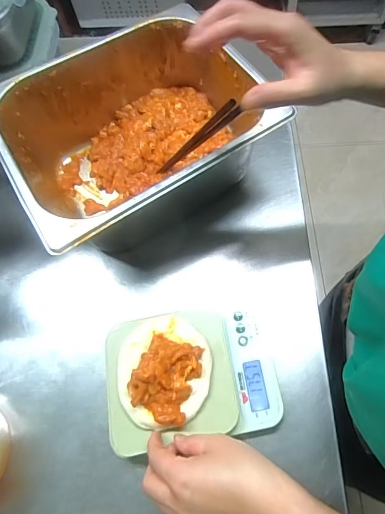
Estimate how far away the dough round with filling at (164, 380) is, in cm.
42.0
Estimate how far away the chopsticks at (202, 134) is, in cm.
45.2
